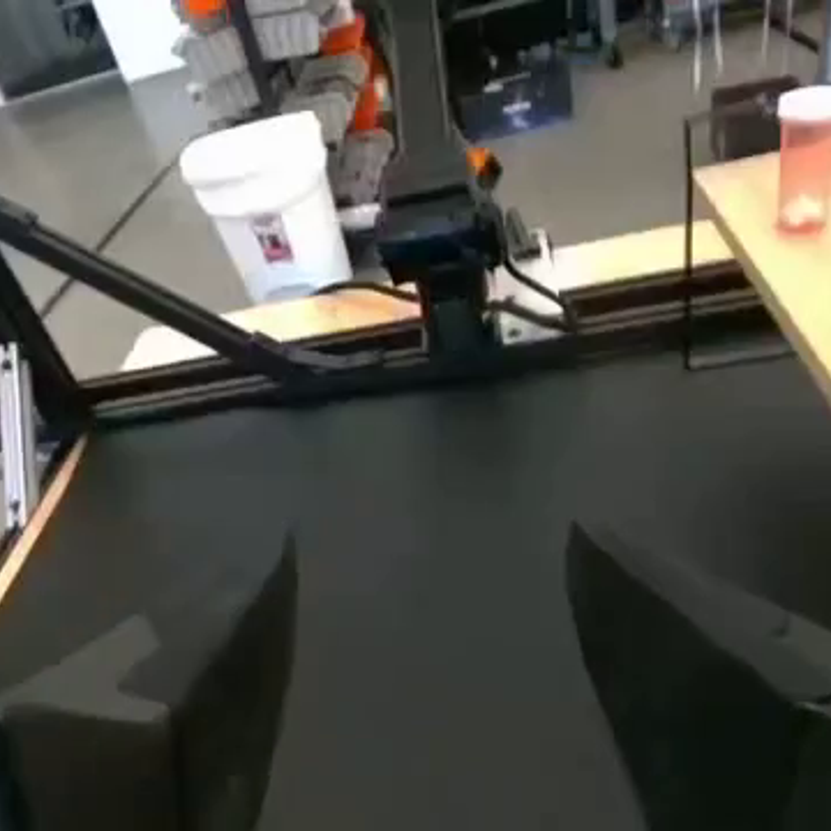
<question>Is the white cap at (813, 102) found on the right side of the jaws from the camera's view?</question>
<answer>Yes.</answer>
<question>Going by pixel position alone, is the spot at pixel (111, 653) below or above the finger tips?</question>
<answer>Below.</answer>
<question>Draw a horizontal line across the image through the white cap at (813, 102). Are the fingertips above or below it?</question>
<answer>Below.</answer>
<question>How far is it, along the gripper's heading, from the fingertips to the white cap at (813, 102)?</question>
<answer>268 mm.</answer>
